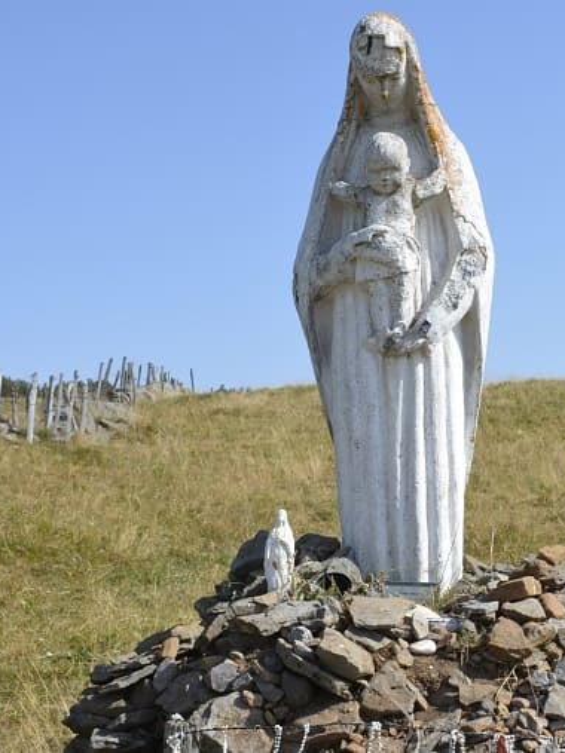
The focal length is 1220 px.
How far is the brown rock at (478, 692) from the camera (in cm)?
597.3
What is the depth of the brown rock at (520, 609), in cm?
639.8
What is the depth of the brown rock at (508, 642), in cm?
611.7
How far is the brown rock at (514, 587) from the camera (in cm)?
659.8
